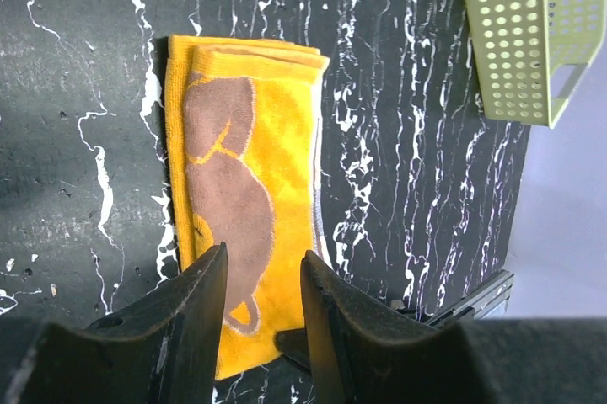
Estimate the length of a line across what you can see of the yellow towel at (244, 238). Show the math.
Real span ≈ 24.3 cm
Endpoints: (242, 371), (247, 41)
Span in the image = √((247 - 242)² + (371 - 41)²) = 330 px
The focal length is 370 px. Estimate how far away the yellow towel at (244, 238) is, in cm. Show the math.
Depth = focal length × real span / span in the image = 370 × 24.3 / 330 = 27.2 cm
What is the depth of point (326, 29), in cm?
30.5
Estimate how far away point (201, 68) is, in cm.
21.9
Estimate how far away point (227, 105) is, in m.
0.243
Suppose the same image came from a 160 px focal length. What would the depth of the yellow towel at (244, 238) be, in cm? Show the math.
Depth = focal length × real span / span in the image = 160 × 24.3 / 330 = 11.8 cm
